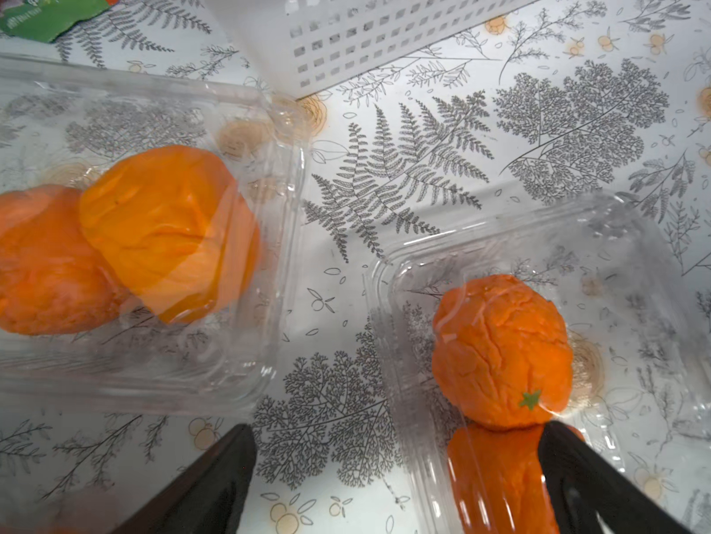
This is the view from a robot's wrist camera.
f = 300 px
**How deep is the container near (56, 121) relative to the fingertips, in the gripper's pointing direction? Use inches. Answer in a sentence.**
The container near (56, 121) lies ahead of the gripper tips, along the gripper axis, by 5.9 inches.

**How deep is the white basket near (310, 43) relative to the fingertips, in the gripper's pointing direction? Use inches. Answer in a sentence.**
The white basket near (310, 43) lies ahead of the gripper tips, along the gripper axis, by 5.1 inches.

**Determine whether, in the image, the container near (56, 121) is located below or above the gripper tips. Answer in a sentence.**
In the image, the container near (56, 121) is above the gripper tips.

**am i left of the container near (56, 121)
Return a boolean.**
false

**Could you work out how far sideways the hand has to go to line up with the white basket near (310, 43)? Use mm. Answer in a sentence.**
Measured left/right from the fingertips, the white basket near (310, 43) sits 44 millimeters left.

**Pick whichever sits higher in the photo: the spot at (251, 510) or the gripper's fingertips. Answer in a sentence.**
The gripper's fingertips are higher in the photo.

